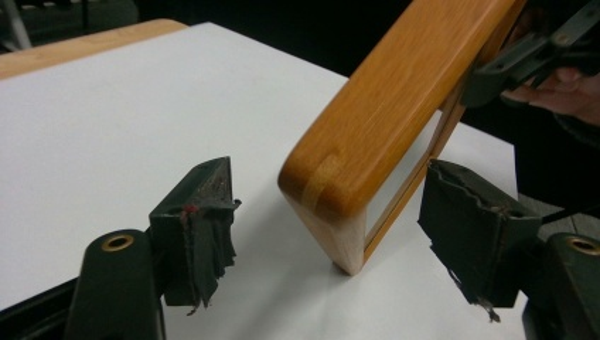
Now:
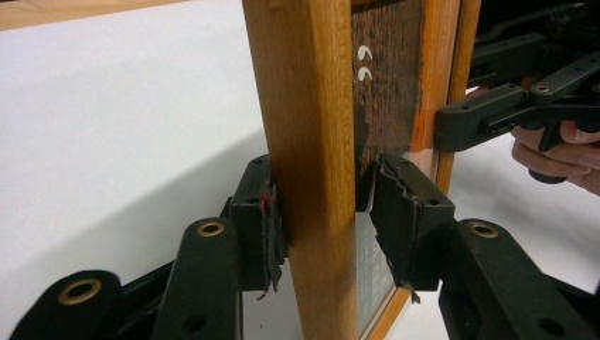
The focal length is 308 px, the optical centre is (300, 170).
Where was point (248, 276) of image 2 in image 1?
on the gripper
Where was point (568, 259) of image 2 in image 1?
hidden
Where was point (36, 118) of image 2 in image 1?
out of view
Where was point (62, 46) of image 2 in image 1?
out of view
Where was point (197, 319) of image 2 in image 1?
on the gripper
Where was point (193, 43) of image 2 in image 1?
[85, 104]
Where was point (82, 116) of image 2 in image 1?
out of view
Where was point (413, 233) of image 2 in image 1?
on the gripper
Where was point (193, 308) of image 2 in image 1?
on the gripper
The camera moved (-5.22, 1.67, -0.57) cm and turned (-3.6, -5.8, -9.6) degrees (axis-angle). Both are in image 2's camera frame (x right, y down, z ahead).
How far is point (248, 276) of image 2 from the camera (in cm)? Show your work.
In image 1: it moves with the camera, so can't triangulate
Depth by eye ≈ 7.9 cm
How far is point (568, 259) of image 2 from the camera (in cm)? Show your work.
In image 1: hidden, so can't triangulate
Depth by eye ≈ 24.9 cm
